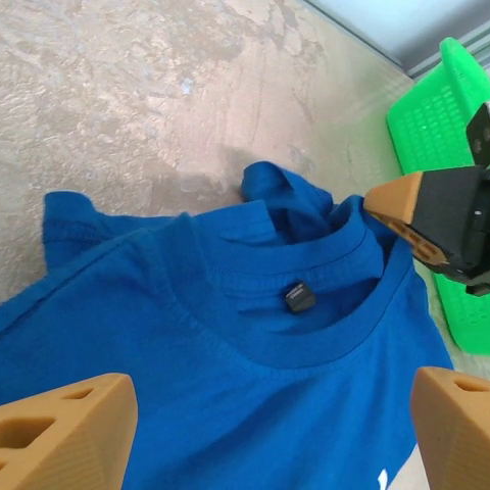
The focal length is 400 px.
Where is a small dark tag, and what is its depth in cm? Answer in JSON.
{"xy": [298, 295], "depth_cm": 21.9}
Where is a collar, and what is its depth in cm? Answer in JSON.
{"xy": [281, 352], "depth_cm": 19.1}
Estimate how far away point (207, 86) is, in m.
0.270
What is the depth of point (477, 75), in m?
0.525
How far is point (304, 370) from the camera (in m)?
0.195
